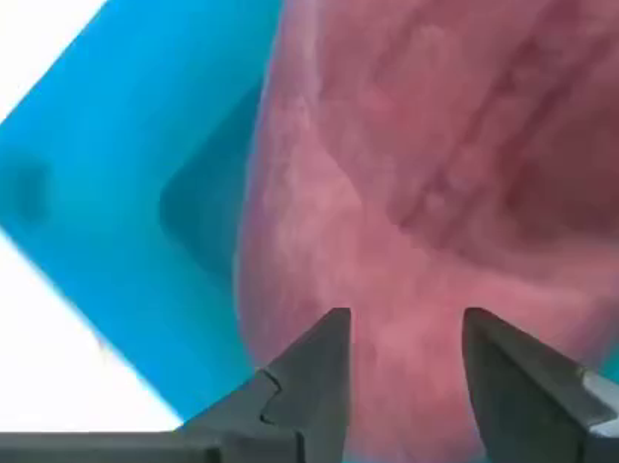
> If I want the fingers aimed exactly at the blue bin at (x=141, y=144), how do I shift them without going forward, in cm? Answer in JSON. Positive means right and up.
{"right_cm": -9.8, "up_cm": 3.0}
> how far in front of the tool tip is the blue bin at (x=141, y=144), along the approach
Give it in cm. Answer in JSON.
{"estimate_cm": 9.0}
